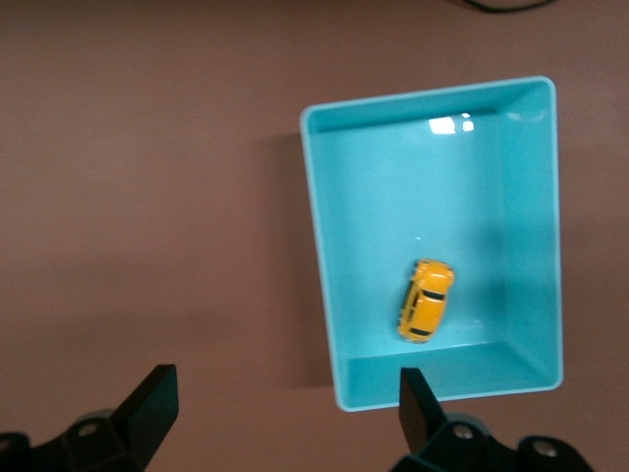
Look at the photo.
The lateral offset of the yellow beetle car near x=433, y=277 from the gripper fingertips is 6.1 in right.
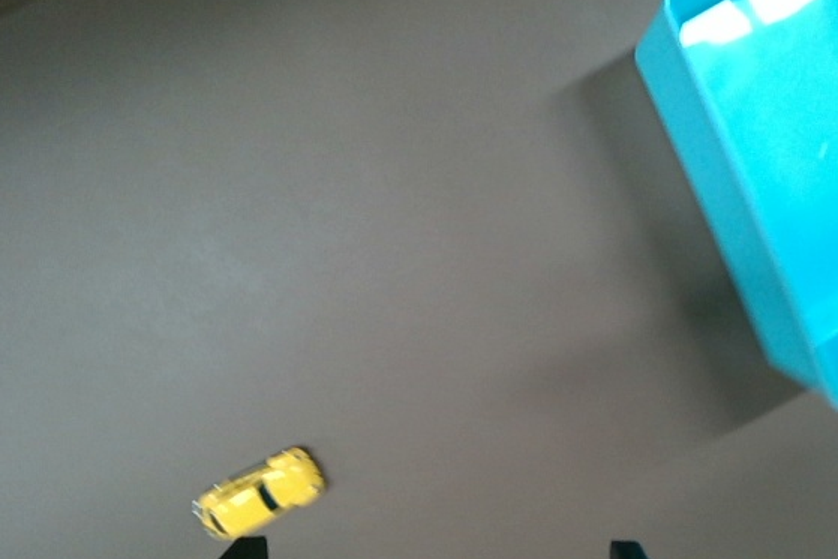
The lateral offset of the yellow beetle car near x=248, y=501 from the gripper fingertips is 7.2 in left.
